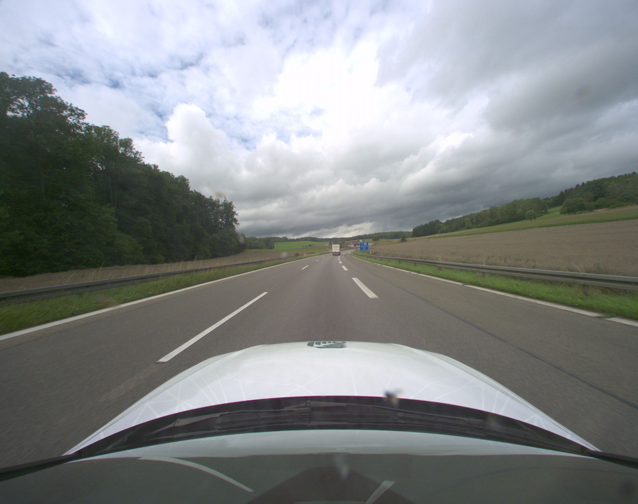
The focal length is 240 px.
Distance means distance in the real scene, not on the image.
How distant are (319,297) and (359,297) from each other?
4.33 feet

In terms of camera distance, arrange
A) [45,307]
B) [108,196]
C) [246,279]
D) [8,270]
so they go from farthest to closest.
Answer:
[108,196]
[8,270]
[246,279]
[45,307]

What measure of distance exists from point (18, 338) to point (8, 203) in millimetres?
54013

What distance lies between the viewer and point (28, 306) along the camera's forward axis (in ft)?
18.5

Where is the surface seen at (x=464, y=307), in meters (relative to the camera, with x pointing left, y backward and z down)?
(-3.69, -6.25, 1.47)

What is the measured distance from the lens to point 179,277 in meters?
10.9

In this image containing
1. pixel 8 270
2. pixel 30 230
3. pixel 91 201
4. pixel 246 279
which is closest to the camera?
pixel 246 279

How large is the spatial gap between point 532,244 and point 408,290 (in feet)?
131

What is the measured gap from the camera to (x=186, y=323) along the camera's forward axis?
5253 mm

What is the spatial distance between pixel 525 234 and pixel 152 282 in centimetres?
8805

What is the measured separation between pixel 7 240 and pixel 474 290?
5228 cm

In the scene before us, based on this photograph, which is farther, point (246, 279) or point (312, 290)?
point (246, 279)

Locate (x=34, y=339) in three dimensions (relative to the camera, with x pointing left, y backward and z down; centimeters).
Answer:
(538, -444, 163)

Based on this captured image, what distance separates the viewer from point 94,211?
44829 mm

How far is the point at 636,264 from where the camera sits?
13.0 meters

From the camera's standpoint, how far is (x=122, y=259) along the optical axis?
5284 cm

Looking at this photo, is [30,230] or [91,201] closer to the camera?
[30,230]

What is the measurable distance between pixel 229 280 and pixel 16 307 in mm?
8444

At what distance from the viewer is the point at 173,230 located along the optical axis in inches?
2961

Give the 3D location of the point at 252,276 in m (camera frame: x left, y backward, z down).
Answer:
(4.60, -15.58, 1.66)

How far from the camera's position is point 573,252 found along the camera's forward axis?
75.9ft

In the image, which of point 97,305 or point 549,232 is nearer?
point 97,305

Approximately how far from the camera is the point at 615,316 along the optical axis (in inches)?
201
